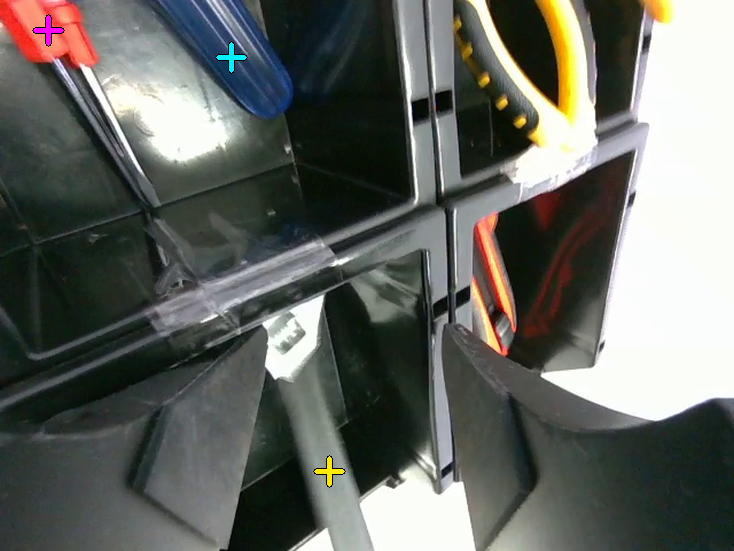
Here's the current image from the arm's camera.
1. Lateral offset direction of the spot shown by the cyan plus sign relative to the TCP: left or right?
left
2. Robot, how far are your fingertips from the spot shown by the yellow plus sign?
approximately 9.5 centimetres
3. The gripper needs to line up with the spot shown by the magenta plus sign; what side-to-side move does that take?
left: 7.5 centimetres
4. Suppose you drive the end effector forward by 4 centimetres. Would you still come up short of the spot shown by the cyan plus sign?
yes
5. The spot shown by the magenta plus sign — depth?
approximately 11.2 centimetres
